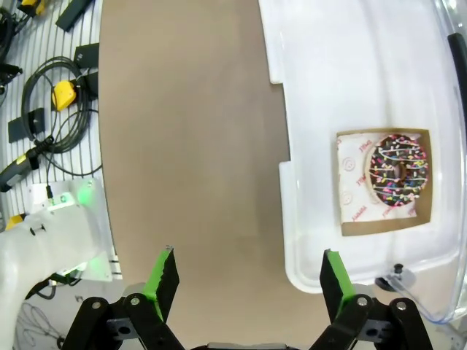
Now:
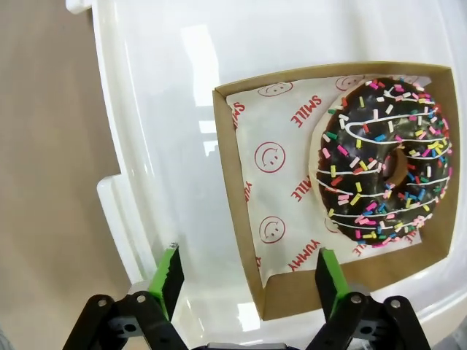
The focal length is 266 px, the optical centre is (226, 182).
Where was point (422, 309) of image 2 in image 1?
[430, 260]
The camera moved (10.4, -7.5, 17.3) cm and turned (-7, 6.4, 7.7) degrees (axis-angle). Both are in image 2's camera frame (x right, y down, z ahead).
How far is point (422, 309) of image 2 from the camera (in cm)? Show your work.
In image 1: (430, 260)
Lens distortion: too large to triangulate
Estimated depth ≈ 17.0 cm
